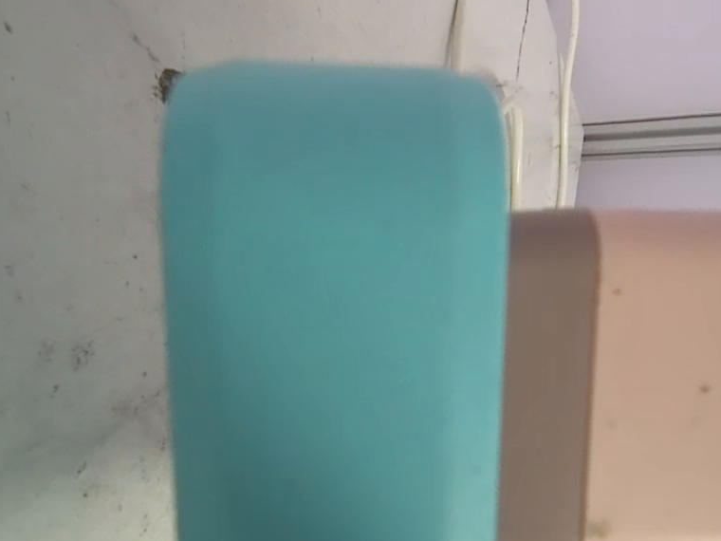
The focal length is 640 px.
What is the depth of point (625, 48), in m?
0.63
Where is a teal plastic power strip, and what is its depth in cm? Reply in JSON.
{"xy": [337, 240], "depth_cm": 5.3}
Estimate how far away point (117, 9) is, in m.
0.16
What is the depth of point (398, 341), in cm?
5.5
